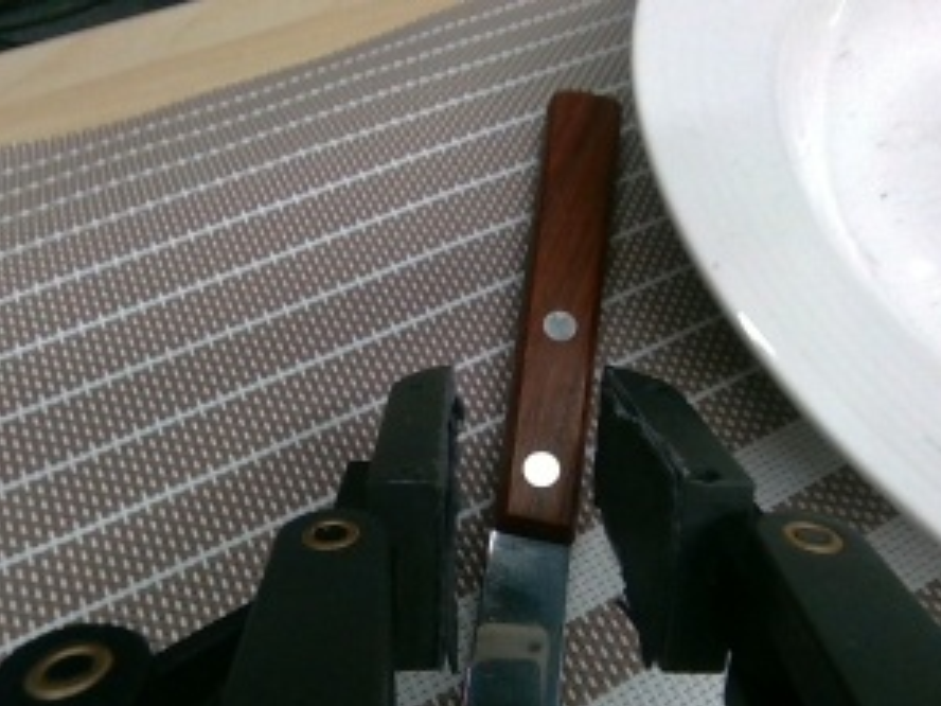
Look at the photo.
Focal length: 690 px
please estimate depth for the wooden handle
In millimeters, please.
126mm
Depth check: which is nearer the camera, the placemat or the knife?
the knife
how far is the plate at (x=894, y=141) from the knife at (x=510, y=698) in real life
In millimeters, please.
141mm
